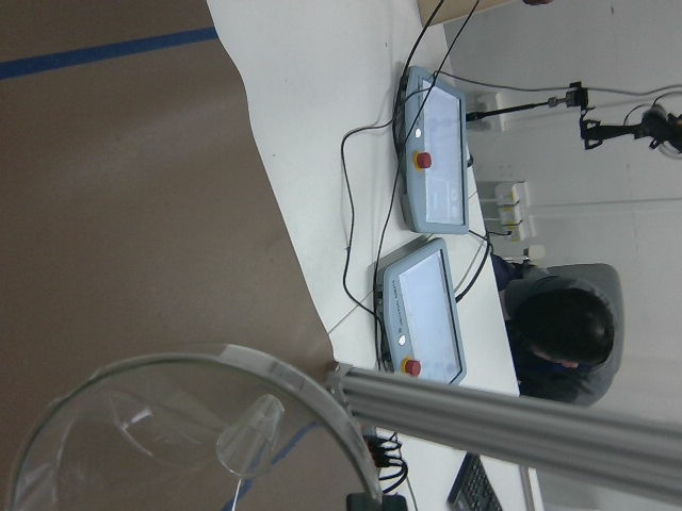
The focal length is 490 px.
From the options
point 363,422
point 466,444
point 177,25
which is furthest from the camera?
point 363,422

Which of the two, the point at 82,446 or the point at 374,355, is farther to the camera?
the point at 374,355

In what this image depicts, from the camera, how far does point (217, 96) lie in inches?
17.38

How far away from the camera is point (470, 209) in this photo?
3.566ft

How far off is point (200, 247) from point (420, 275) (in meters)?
0.520

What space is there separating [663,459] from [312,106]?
566 millimetres

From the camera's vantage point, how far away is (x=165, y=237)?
405 millimetres

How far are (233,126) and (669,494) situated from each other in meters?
0.456

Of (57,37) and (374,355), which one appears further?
(374,355)

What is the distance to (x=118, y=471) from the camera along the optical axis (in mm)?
202

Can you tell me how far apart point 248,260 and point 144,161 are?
0.132 m

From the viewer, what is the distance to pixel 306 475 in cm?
24.3

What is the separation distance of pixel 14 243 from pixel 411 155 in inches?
25.46

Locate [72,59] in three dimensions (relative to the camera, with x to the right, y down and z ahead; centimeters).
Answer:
(-18.9, -14.0, 34.7)

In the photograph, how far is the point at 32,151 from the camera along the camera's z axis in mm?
328

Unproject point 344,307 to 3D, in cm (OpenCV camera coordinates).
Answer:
(0.5, 7.6, 75.5)

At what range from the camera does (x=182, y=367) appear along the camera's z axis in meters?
0.204

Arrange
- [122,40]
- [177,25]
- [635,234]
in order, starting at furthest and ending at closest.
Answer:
[635,234] → [177,25] → [122,40]

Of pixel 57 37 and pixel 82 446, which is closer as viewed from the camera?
pixel 82 446

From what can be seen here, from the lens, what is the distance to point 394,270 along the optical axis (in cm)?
81.3

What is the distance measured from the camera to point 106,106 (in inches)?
14.41

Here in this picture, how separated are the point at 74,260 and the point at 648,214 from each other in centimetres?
238.1

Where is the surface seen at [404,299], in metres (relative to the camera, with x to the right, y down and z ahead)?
(0.107, 0.071, 0.837)
